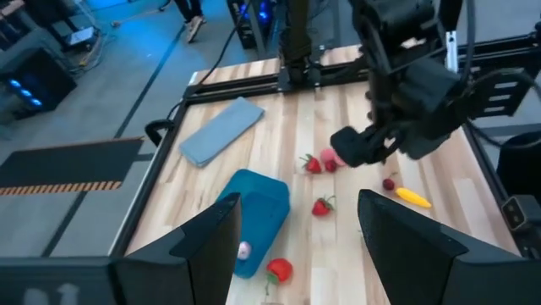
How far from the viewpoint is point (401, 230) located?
7.5 centimetres

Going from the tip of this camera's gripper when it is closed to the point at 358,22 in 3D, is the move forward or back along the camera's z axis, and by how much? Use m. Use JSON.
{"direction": "forward", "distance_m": 0.205}

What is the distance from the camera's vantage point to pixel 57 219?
6.252 ft

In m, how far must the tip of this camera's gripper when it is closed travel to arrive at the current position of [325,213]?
0.433

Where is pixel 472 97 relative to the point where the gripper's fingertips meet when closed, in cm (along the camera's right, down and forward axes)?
(20.7, -8.1, 18.5)

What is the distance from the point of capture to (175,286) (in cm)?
5.2

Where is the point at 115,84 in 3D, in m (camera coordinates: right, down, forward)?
(-1.738, -0.778, 2.991)

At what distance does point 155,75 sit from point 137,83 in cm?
20.7

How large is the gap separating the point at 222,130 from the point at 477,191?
1.919 feet

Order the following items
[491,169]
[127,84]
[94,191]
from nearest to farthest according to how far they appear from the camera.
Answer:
[491,169]
[94,191]
[127,84]

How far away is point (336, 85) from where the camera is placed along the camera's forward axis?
30.27 inches

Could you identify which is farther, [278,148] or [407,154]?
[278,148]

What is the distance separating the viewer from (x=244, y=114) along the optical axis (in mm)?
769

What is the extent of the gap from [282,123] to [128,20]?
4649 millimetres

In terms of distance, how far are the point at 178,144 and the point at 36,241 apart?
1.796m

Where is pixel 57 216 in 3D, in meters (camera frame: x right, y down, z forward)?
(-1.536, 0.435, 1.924)

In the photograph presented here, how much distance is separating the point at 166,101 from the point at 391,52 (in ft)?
8.143

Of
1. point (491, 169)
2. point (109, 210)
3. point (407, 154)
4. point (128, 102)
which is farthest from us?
point (128, 102)

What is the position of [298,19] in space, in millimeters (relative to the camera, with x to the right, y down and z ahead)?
(57, -301, 609)

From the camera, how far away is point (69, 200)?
1.992m

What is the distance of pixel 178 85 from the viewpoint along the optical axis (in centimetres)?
262.9

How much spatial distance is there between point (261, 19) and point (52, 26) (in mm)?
3131

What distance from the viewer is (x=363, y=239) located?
1.596ft

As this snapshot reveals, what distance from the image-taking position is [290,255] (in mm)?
501

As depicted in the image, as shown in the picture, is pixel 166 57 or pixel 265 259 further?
pixel 166 57

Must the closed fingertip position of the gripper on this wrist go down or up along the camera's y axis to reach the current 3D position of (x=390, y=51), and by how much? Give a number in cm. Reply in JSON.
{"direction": "up", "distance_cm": 13.7}

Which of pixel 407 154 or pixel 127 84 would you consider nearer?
pixel 407 154
